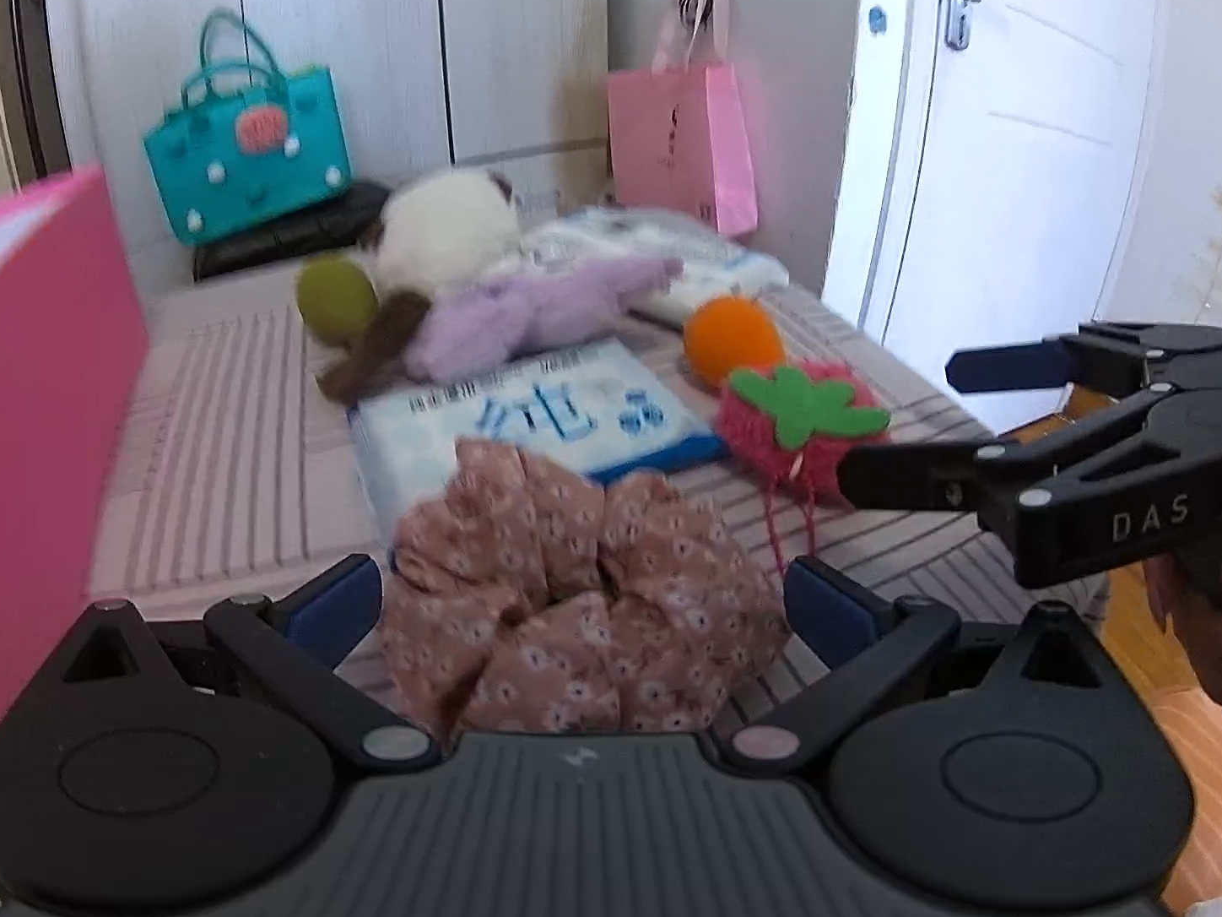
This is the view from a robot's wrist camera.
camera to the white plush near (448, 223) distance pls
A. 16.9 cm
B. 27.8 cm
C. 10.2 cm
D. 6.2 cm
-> B
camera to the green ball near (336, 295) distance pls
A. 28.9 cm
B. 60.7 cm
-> A
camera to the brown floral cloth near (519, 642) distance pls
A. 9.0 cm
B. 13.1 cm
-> B
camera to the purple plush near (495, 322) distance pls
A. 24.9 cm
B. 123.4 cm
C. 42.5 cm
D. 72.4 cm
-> A
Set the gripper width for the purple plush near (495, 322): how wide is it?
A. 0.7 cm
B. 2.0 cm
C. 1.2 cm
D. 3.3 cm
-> D
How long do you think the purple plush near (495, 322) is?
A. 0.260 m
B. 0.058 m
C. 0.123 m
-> C
